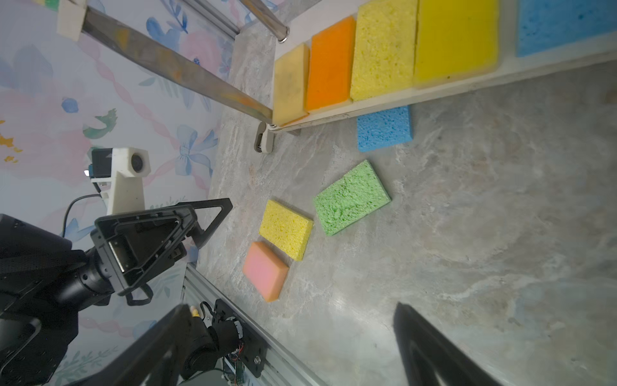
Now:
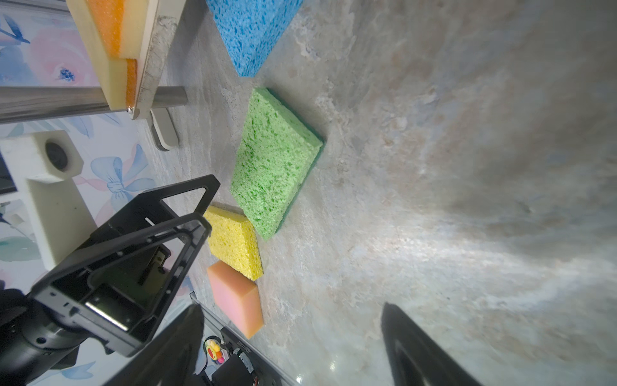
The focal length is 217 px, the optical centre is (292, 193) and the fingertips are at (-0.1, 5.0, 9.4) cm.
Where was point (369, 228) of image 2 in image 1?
[397, 249]
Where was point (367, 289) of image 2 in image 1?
[382, 282]
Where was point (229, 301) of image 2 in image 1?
[264, 271]
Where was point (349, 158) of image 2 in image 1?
[401, 213]
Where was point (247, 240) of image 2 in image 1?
[306, 233]
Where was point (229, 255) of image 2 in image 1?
[280, 239]
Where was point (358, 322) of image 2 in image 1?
[367, 302]
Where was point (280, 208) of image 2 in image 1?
[350, 221]
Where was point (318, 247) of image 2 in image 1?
[360, 252]
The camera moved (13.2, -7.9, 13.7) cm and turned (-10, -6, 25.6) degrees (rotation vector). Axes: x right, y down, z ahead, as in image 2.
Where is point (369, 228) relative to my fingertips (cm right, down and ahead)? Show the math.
In image 1: (397, 249)
Lens distortion: small
Corrected for the turn = (397, 249) rotated by (10, 6, -25.6) degrees = (431, 155)
Disparity in y = 155 − 228 = -73 px
Pixels from centre = 155 − 193 = -38 px
Depth = (focal length × move down − pixels from centre × move ahead) ÷ disparity = (217 × (-7.9) − (-38) × 13.7) ÷ (-73) = (-1714.3 − (-520.6)) ÷ (-73) = -1193.7 ÷ (-73) = 16.4 cm
Right of the camera = (x − centre x) × depth ÷ focal length = (369 − 292) × 16.4 ÷ 217 = 5.8 cm
Down from the camera = (y − centre y) × depth ÷ focal length = (228 − 193) × 16.4 ÷ 217 = 2.6 cm
From the fingertips = (right, down, depth) − fingertips = (5.8, 2.6, 16.4) − (-0.1, 5.0, 9.4) = (5.9, -2.4, 7.0) cm
Between the fingers? no
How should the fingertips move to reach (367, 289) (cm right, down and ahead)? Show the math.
In image 1: (382, 282)
Lens distortion: small
Corrected for the turn = (382, 282) rotated by (10, 6, -25.6) degrees = (428, 193)
Disparity in y = 193 − 289 = -96 px
Pixels from centre = 193 − 193 = 0 px
Depth = (focal length × move down − pixels from centre × move ahead) ÷ disparity = (217 × (-7.9) − 0 × 13.7) ÷ (-96) = (-1714.3 − 0) ÷ (-96) = -1714.3 ÷ (-96) = 17.9 cm
Right of the camera ≈ 6.2 cm
Down from the camera ≈ 7.4 cm
From the fingertips = (right, down, depth) − fingertips = (6.2, 7.4, 17.9) − (-0.1, 5.0, 9.4) = (6.3, 2.4, 8.5) cm
Between the fingers? no
